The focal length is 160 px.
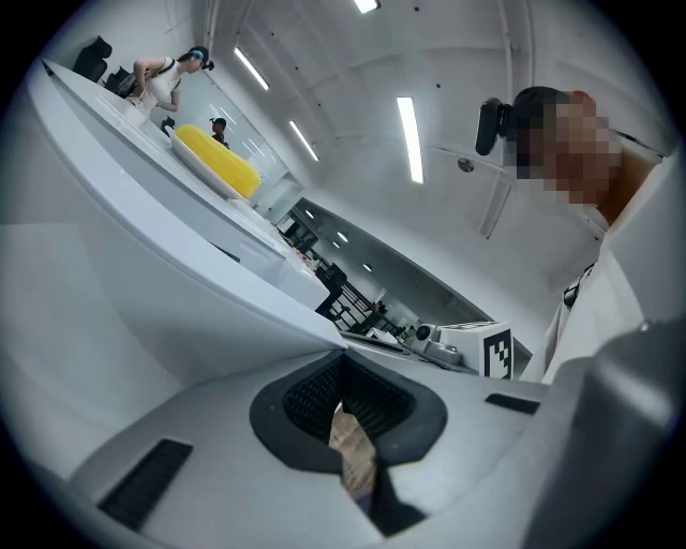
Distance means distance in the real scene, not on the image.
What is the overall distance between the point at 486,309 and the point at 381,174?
372.9 cm

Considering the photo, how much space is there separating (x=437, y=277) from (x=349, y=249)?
3.055 metres

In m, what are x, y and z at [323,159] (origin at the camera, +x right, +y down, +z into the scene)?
(-0.585, -3.642, 4.608)

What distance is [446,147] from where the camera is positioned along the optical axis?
6.342ft

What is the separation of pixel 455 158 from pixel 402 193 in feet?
5.143

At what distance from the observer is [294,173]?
463.7cm

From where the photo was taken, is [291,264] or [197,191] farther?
[291,264]

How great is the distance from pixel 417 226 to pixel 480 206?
1.307 metres

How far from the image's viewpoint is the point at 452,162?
2.048 m

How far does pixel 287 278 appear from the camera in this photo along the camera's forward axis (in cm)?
19.0

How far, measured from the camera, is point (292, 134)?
12.489 feet

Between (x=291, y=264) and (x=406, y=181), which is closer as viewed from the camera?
(x=291, y=264)

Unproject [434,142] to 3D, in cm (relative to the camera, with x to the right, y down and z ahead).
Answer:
(152.3, -212.3, 200.8)

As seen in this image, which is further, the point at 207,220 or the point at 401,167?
the point at 401,167

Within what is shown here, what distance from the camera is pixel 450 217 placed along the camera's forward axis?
2.880 metres

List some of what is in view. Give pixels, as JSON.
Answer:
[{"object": "door", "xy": [161, 280]}]

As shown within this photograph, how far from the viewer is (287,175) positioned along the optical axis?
4533 millimetres

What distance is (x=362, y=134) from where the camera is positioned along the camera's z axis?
3012 millimetres
